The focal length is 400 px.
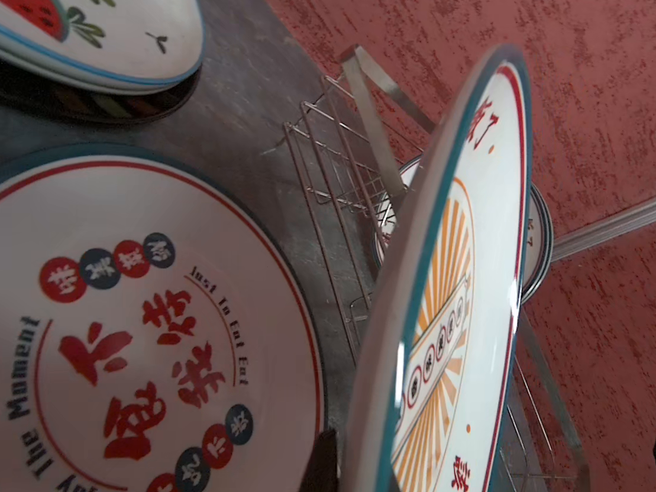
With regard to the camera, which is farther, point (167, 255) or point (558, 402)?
point (558, 402)

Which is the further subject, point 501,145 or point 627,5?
point 627,5

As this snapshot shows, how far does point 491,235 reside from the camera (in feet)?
0.636

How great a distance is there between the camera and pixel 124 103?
221 mm

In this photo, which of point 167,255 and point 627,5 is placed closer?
point 167,255

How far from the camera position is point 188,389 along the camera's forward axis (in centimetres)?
20.1

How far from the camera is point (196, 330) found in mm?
216

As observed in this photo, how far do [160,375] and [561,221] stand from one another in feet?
2.974

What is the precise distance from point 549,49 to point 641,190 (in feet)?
1.410

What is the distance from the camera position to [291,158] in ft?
1.300

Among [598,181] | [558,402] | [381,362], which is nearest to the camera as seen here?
[381,362]

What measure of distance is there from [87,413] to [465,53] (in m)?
0.599

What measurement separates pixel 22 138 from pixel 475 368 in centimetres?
24.7

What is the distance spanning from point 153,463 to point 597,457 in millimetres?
831

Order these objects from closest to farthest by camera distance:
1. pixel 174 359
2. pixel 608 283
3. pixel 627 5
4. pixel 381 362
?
pixel 381 362, pixel 174 359, pixel 627 5, pixel 608 283

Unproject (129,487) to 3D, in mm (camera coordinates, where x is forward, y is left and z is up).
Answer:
(165, 77, -88)

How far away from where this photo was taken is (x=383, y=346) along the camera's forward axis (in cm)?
6.8

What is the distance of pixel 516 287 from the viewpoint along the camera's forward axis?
22.0 cm

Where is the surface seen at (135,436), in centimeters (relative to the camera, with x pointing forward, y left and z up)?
(17.3, 7.9, -7.3)

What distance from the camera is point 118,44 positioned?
216 mm

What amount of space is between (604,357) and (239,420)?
827 millimetres

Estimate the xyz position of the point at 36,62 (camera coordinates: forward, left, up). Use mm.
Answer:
(169, 121, 72)

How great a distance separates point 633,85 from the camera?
606 millimetres
